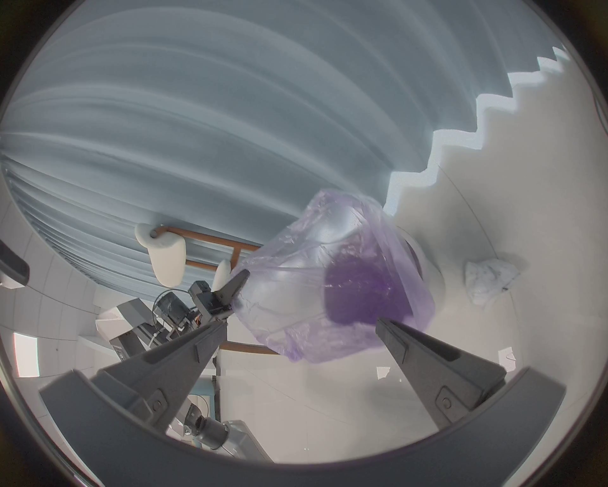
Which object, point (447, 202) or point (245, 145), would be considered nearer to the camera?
point (447, 202)

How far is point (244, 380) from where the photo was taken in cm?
125.9

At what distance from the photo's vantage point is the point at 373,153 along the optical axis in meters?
0.425

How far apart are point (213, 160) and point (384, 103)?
1.452ft

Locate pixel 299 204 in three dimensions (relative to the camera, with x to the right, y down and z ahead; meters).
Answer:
(-0.013, -0.126, 0.533)

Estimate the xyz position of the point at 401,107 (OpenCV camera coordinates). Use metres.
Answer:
(0.215, -0.300, 0.264)

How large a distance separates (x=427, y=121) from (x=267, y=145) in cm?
45.0

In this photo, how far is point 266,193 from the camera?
1.570 ft

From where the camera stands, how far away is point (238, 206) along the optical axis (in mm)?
584

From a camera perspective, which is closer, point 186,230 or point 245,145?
point 245,145

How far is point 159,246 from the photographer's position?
0.413 m

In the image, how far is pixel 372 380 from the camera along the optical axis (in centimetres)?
39.0

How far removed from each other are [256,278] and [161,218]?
50.6 cm

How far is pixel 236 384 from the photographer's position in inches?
57.60

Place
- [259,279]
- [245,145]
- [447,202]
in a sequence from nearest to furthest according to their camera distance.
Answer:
[259,279] < [447,202] < [245,145]

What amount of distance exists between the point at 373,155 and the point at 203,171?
48.9 cm

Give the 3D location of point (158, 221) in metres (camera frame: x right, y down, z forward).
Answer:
(-0.537, -0.082, 0.482)

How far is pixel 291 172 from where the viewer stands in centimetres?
49.6

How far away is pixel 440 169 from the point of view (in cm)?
36.9

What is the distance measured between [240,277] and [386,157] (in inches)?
19.74

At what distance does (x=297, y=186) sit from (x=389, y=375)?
641mm

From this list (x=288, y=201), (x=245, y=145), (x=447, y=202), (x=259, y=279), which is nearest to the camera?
(x=259, y=279)

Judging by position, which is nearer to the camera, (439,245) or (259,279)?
(259,279)
